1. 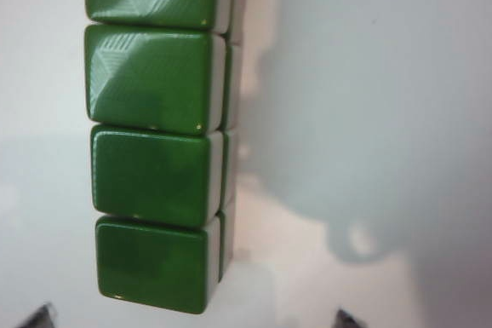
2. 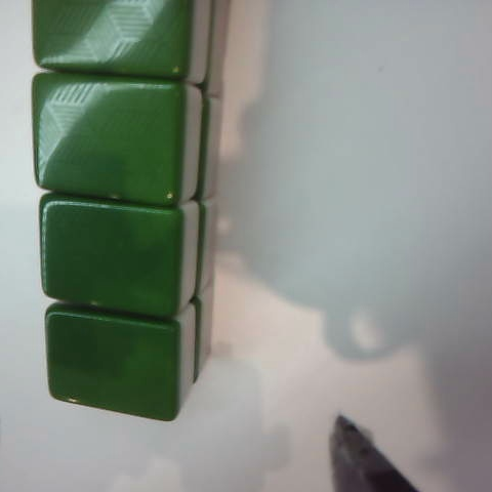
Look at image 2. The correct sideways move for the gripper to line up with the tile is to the left.
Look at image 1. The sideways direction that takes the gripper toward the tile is left.
